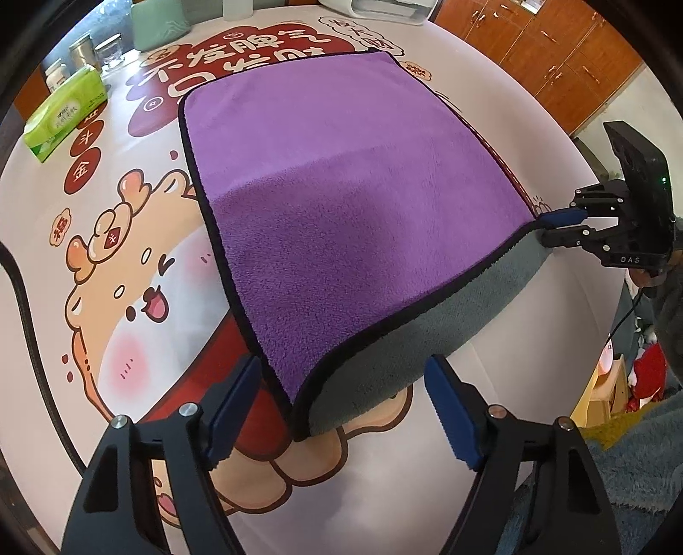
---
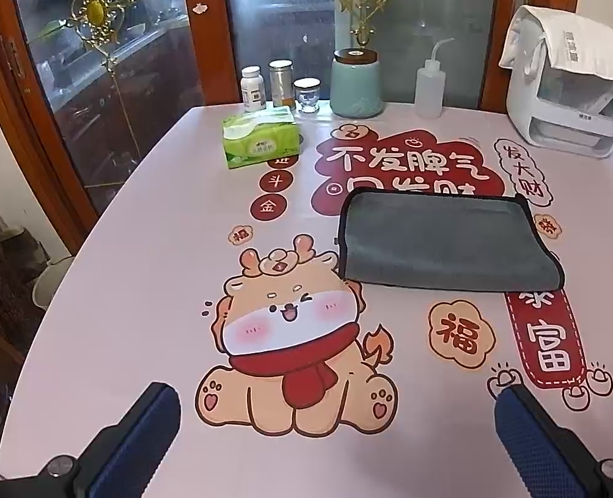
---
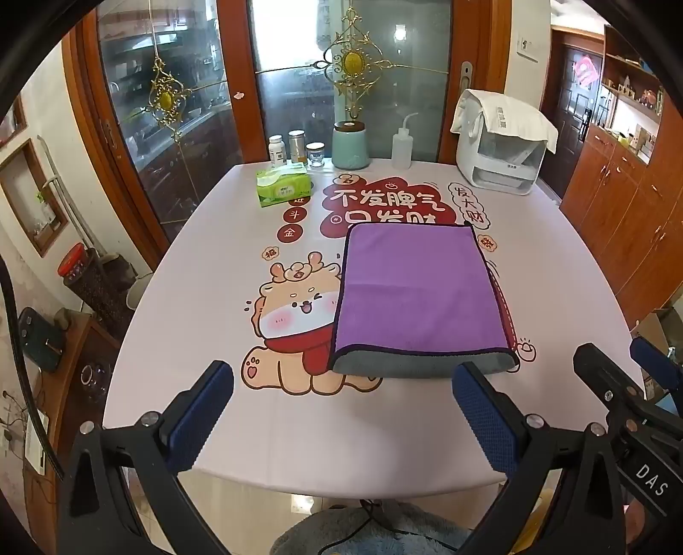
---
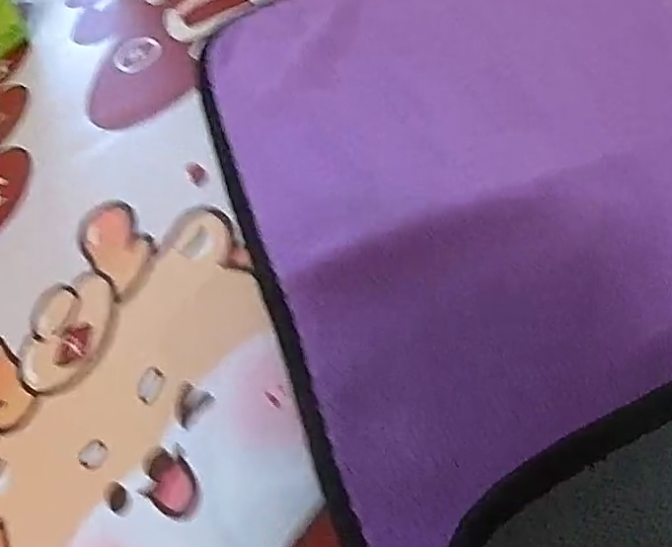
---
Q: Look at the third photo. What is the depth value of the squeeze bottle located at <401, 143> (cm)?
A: I'd say 68.2 centimeters.
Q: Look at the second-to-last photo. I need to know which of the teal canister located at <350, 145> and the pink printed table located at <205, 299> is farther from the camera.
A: I think the teal canister.
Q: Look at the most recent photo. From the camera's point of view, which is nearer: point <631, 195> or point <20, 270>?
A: Point <631, 195> is closest.
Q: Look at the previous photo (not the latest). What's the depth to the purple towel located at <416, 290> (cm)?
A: Around 44.2 centimeters.
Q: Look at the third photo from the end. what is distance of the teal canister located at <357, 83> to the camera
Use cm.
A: Approximately 70.9 centimeters.
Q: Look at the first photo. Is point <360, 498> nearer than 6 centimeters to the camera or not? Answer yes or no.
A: no
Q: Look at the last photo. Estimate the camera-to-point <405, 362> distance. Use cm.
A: 18.9 centimeters.
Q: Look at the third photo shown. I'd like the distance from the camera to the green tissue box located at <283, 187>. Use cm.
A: About 59.8 centimeters.
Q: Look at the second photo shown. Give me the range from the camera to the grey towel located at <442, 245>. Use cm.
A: Around 47.9 centimeters.
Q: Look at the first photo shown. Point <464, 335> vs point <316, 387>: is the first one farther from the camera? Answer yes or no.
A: yes
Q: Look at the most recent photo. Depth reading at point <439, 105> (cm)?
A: 24.5 centimeters.
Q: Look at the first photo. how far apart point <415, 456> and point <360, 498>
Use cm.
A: Roughly 4.6 centimeters.
